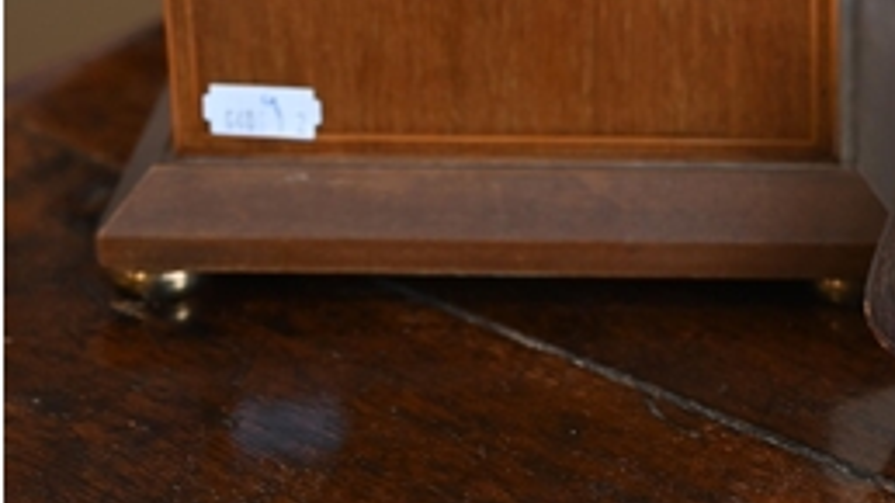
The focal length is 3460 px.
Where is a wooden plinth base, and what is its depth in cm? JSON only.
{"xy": [487, 213], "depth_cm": 65.9}
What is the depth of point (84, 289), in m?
0.670
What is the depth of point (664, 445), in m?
0.619
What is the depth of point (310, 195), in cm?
66.1
